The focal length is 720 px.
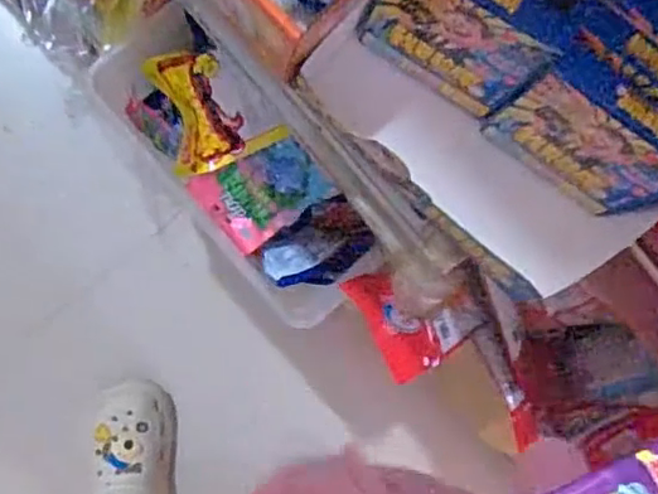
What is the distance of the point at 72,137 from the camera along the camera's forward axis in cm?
87.5

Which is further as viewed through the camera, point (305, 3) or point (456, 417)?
point (456, 417)

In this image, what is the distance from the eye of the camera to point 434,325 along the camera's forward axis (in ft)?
2.057

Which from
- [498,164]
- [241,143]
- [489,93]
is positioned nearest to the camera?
[489,93]

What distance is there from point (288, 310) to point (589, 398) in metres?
0.289

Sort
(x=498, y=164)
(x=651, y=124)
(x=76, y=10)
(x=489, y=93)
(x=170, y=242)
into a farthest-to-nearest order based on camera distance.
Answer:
1. (x=170, y=242)
2. (x=76, y=10)
3. (x=498, y=164)
4. (x=489, y=93)
5. (x=651, y=124)

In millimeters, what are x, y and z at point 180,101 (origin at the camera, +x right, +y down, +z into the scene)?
(-124, -122, 595)

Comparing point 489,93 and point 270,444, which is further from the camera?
point 270,444

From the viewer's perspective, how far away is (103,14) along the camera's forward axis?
69.4 cm

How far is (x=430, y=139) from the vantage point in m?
0.424

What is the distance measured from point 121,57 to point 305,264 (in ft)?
0.828

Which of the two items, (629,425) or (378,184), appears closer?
(378,184)

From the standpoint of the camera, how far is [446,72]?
38.9cm

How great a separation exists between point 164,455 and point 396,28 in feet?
2.113

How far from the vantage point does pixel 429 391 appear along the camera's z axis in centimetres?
92.3

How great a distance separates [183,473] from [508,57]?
72.7cm

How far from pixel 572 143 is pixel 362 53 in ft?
0.404

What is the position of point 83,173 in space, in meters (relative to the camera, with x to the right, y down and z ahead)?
(-0.317, -0.095, 0.912)

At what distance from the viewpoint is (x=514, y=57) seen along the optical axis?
345 mm

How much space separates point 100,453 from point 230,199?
367mm

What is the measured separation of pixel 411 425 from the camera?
3.013 ft

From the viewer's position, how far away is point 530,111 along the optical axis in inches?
14.33

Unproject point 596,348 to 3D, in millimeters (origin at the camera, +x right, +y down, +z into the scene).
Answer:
(242, 92, 662)
